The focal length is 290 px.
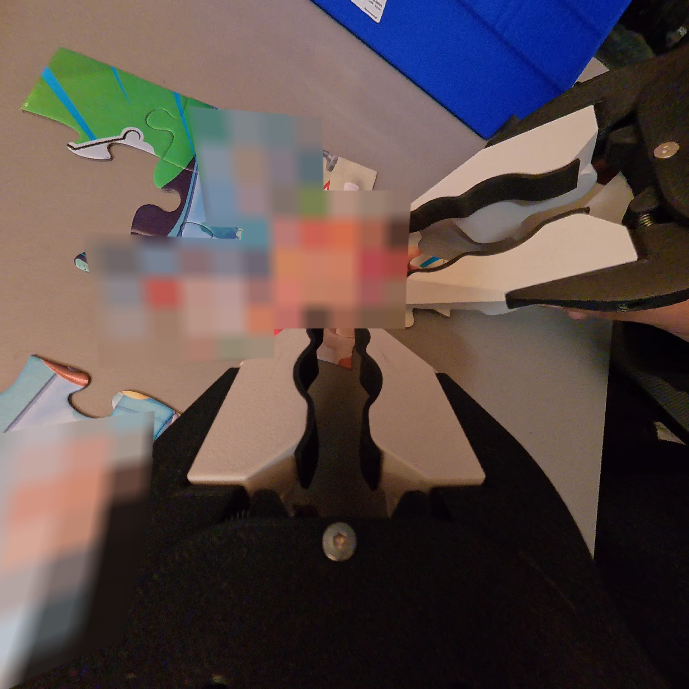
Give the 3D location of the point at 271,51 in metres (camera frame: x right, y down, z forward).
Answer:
(-0.047, -0.189, 0.186)

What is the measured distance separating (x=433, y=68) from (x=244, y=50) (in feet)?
0.42

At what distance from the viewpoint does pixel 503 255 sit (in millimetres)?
121

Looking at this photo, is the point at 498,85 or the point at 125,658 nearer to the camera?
the point at 125,658

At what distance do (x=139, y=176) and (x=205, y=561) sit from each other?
0.17 meters

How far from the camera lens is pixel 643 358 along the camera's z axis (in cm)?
20.8

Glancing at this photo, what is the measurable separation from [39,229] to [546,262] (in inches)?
8.32

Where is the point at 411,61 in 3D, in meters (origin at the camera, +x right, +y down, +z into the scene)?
(0.049, -0.205, 0.209)

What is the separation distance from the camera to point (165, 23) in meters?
0.17

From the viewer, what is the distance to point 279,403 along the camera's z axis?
0.273ft

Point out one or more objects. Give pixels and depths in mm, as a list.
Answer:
- blue box (484, 56): 187 mm
- grey table (261, 56): 183 mm
- partly joined jigsaw puzzle (112, 101): 147 mm

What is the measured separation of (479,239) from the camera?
179mm

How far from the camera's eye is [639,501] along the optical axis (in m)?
0.19

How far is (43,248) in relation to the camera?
124 mm

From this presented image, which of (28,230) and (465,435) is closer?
(465,435)

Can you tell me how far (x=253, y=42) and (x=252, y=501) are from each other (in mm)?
259

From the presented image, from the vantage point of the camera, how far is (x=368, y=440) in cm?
7.6

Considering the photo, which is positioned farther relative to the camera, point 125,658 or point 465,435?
point 465,435
